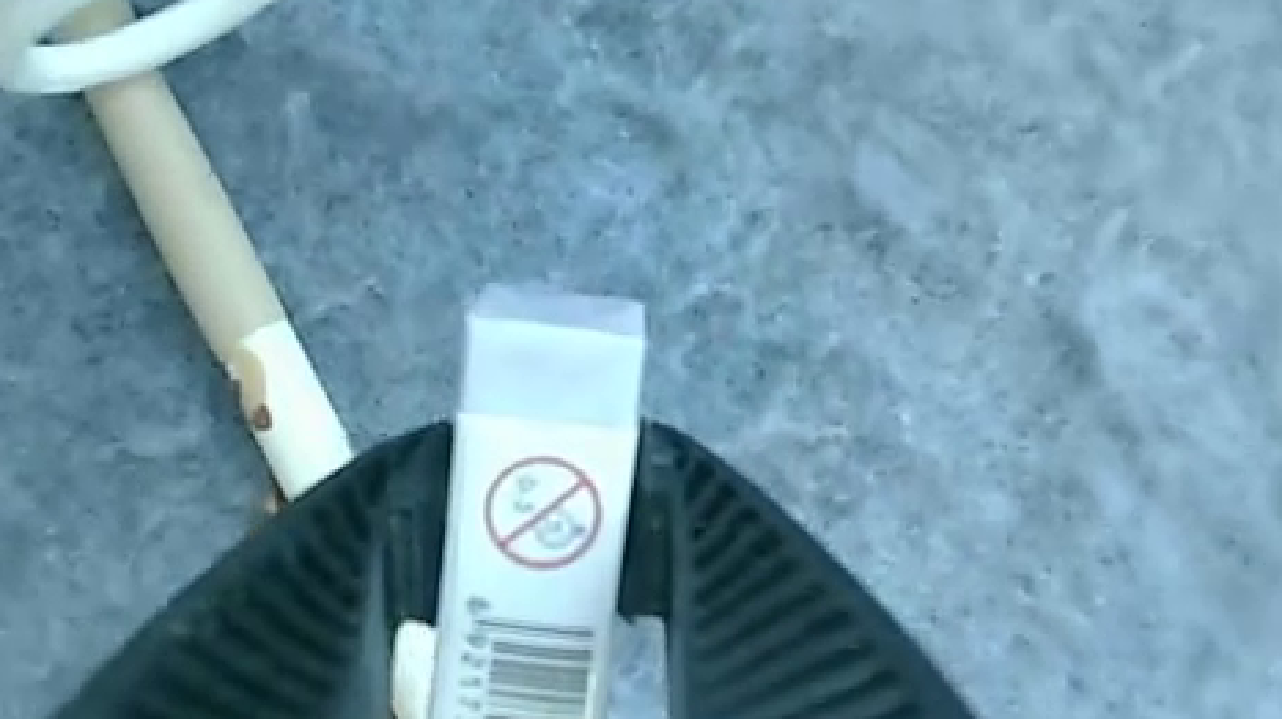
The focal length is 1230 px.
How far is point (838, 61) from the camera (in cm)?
17.0
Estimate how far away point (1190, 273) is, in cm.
16.9
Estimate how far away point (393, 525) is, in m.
0.105
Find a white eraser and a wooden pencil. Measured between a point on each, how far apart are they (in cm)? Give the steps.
White eraser: pixel (536, 618), depth ≈ 10.6 cm
Wooden pencil: pixel (196, 242), depth ≈ 16.4 cm
Offset in the image plane ≈ 5.7 cm
Depth offset = 16.4 - 10.6 = 5.8 cm
Total distance = sqrt(offset in the image plane^2 + depth offset^2) = sqrt(5.7^2 + 5.8^2) = 8.1 cm
